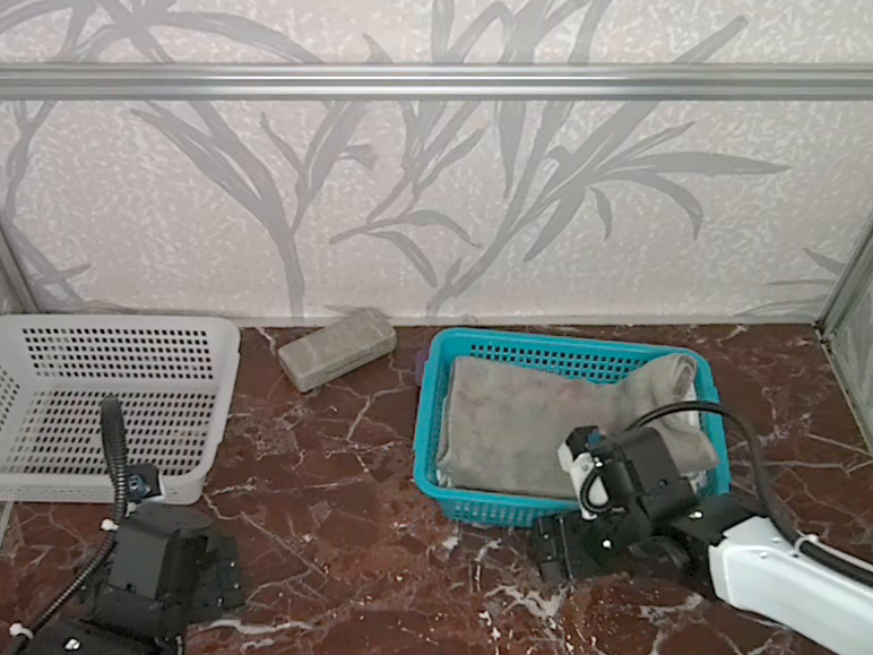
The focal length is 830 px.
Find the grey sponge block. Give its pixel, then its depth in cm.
(363, 336), 119.5 cm
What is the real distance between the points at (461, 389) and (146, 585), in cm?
55.2
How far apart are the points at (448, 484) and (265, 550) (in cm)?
23.5
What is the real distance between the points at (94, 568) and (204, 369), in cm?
56.7
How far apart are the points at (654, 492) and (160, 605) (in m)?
0.416
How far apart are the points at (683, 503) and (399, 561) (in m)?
0.389
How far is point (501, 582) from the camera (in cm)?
97.8
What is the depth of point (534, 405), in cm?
106.9
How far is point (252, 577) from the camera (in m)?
0.990
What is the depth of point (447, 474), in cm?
99.1
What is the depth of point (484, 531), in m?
1.014
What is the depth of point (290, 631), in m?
0.940
